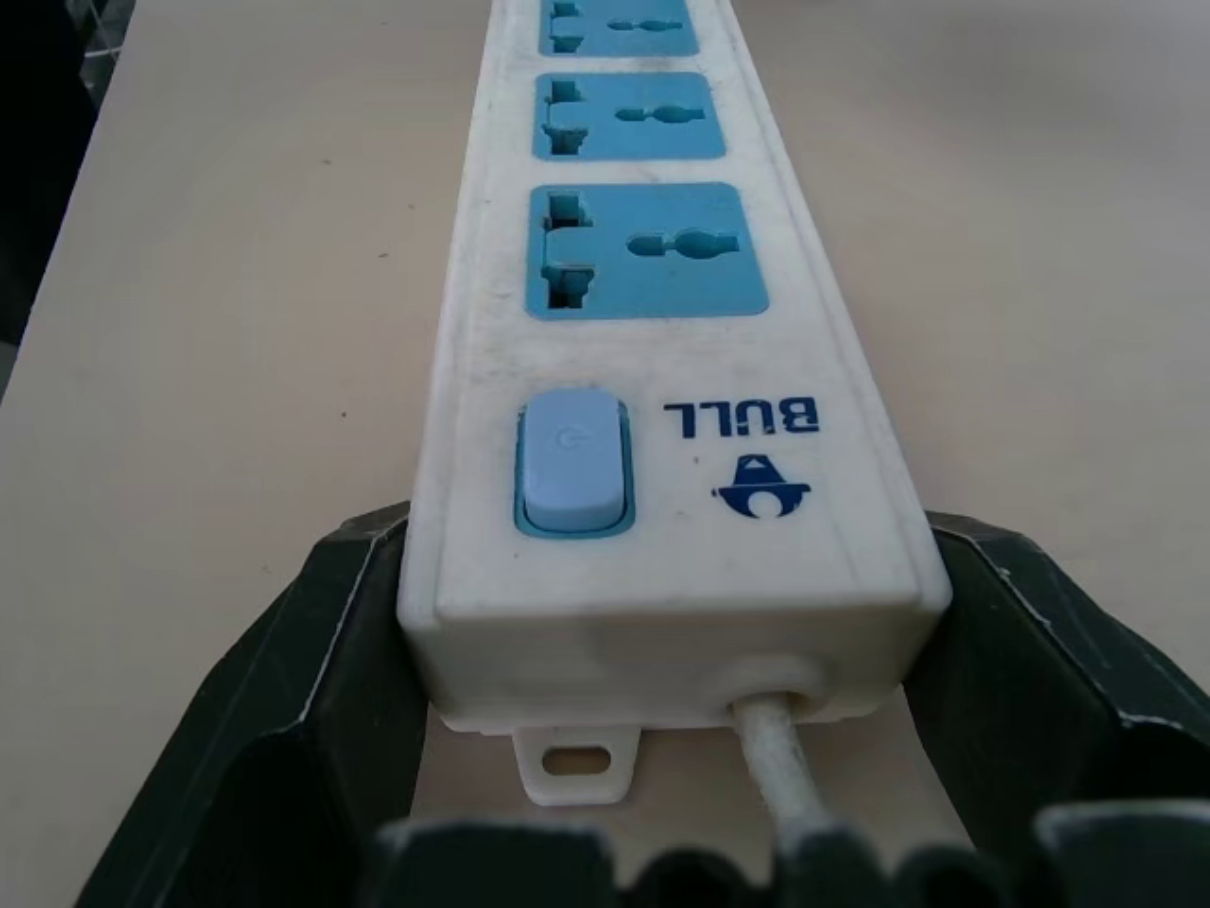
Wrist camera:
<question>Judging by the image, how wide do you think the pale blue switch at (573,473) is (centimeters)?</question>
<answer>1.0 cm</answer>
